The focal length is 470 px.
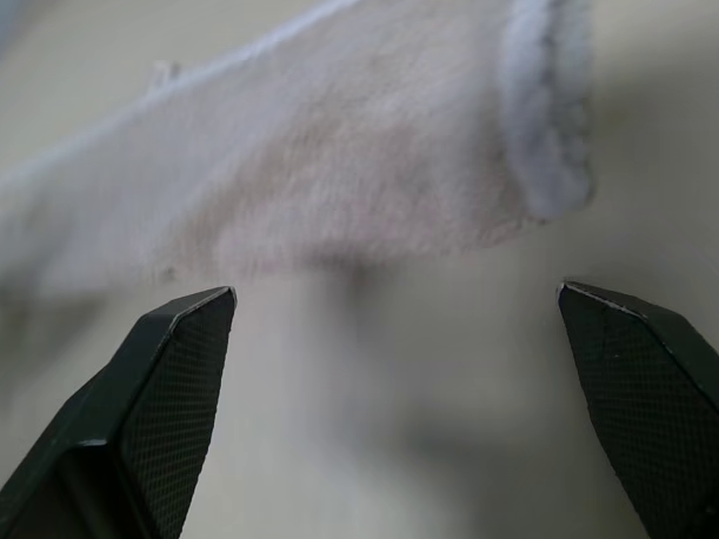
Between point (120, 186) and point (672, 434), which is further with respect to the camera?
point (120, 186)

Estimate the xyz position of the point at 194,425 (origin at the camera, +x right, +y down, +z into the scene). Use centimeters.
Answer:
(-2.7, 2.6, 7.7)

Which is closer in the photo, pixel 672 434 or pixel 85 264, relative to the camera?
pixel 672 434

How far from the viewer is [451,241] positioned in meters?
0.11

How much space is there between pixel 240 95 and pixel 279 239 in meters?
0.08

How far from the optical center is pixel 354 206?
0.429ft

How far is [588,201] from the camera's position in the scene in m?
0.10

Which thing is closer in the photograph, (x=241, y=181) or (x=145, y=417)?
(x=145, y=417)

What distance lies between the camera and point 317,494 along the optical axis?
0.11 m

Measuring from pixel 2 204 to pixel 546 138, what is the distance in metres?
0.39

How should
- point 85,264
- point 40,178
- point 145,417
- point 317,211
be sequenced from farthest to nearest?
point 40,178 → point 85,264 → point 317,211 → point 145,417

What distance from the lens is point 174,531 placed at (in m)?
0.07

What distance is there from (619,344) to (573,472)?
0.03 m

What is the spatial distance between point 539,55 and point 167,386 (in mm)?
110

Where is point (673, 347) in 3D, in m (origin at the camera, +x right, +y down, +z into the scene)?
(0.045, 0.011, 0.066)

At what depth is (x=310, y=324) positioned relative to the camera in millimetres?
130

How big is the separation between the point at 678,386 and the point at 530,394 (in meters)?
0.03

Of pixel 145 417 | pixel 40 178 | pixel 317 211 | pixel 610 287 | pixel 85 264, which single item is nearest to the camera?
pixel 145 417

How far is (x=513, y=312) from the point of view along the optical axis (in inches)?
4.02

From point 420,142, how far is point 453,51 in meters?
0.03

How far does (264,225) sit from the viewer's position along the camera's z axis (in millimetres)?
148

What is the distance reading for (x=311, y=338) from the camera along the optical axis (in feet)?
0.42

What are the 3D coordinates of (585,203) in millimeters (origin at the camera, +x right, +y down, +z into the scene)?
(48, -14, 99)
